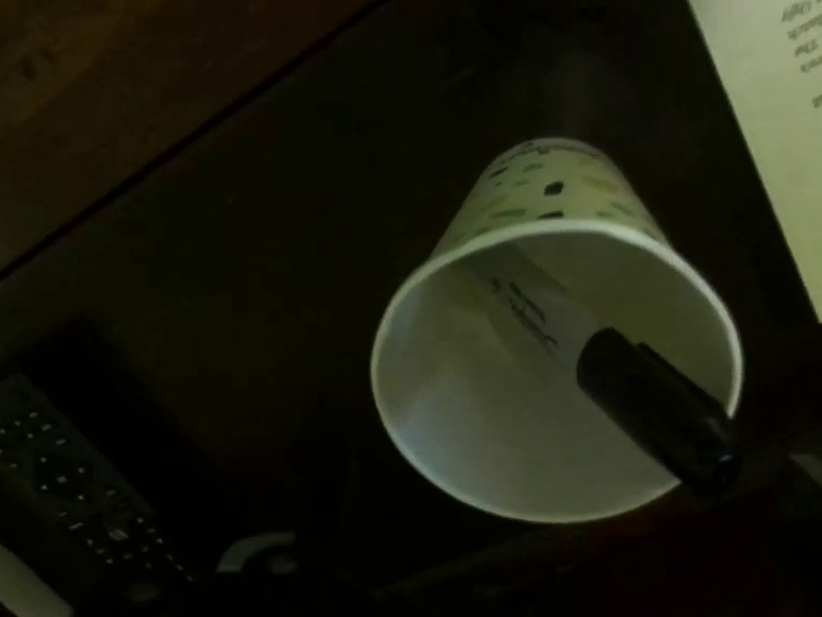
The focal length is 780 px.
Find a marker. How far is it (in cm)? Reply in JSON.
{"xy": [657, 411], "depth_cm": 18.7}
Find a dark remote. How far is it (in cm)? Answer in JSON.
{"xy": [67, 480], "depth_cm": 34.9}
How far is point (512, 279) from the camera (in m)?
0.24
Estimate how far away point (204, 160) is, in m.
0.29
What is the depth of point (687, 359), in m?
0.20
